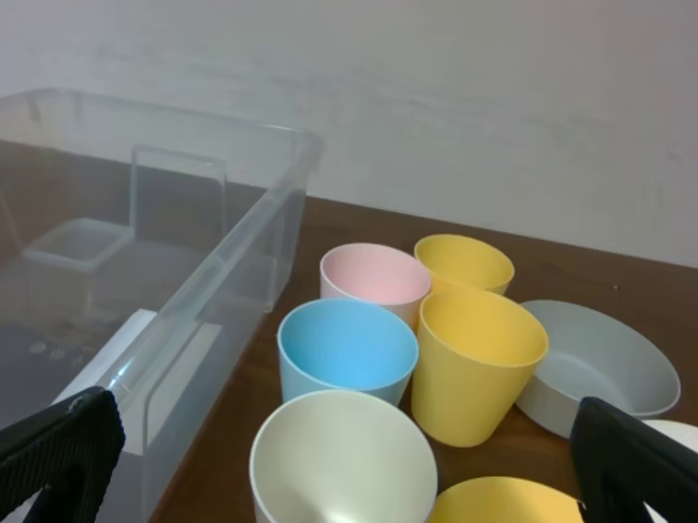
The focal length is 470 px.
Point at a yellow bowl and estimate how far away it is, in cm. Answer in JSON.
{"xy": [490, 500], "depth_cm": 23.0}
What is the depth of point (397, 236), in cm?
56.0
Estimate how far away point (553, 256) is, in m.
0.56
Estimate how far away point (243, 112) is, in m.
0.59
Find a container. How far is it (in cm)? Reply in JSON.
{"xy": [89, 237], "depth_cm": 46.2}
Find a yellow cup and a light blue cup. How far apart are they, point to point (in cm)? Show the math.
Yellow cup: pixel (480, 333), depth ≈ 32.2 cm
Light blue cup: pixel (348, 343), depth ≈ 29.6 cm
Offset across the image ≈ 9.1 cm
Depth offset = 32.2 - 29.6 = 2.6 cm
Straight-line distance = sqrt(offset across the image^2 + depth offset^2) = sqrt(9.1^2 + 2.6^2) = 9.5 cm
